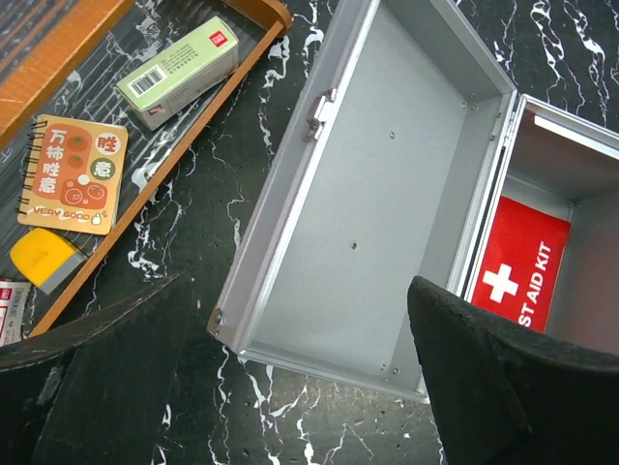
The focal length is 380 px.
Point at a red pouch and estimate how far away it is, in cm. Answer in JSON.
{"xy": [512, 276], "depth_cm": 36.1}
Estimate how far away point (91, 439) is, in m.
0.081
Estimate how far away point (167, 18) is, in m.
0.403
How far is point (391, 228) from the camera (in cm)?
27.6
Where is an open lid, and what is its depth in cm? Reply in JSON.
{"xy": [387, 184], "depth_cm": 27.1}
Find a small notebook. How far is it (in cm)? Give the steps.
Pixel: (73, 174)
Endpoints: (65, 229), (81, 120)
Size in pixels = √((81 − 65)² + (229 − 120)²) = 110 px
Actual size ≈ 10.5 cm
Depth = focal length × actual size ÷ size in pixels = 380 × 10.5 ÷ 110 = 36.3 cm
